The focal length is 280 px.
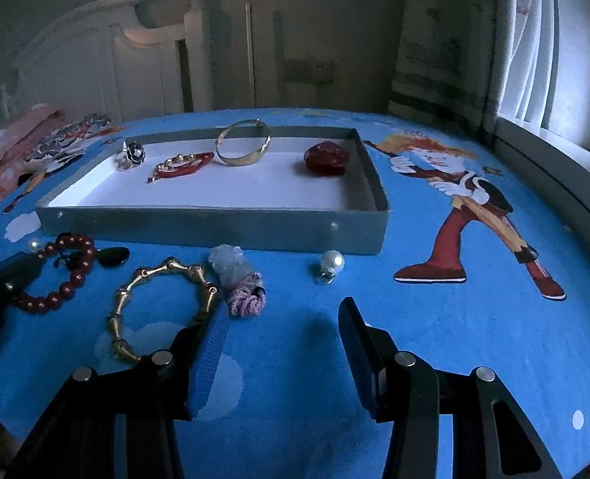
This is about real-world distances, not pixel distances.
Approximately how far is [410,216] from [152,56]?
1099mm

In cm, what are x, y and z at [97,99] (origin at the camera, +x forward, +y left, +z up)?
(88.8, 86.9, 62.3)

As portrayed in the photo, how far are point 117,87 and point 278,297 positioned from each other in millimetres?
1222

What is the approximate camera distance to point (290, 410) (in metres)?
0.098

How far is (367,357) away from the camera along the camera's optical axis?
0.259ft

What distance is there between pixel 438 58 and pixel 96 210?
74.2cm

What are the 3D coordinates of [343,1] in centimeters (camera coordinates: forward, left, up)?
(67.6, -17.4, 80.3)

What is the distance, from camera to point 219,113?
0.499 meters

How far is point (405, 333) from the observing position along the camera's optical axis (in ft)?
0.419

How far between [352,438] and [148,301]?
0.126 metres

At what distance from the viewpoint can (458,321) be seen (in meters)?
0.131

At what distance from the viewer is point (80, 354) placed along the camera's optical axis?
0.107 metres

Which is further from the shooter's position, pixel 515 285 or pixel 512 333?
pixel 515 285

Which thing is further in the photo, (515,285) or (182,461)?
(515,285)

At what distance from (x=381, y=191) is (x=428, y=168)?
162 millimetres

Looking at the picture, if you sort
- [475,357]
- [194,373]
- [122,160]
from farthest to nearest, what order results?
[122,160]
[475,357]
[194,373]

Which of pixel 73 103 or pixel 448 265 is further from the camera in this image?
pixel 73 103

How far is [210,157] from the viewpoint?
11.12 inches

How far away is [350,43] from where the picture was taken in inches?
30.33

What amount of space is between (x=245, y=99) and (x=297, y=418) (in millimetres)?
1030

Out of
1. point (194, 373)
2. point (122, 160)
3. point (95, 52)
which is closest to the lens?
point (194, 373)

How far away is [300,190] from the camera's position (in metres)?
0.235

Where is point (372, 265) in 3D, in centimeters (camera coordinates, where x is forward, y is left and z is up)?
(16.7, -4.8, -1.6)
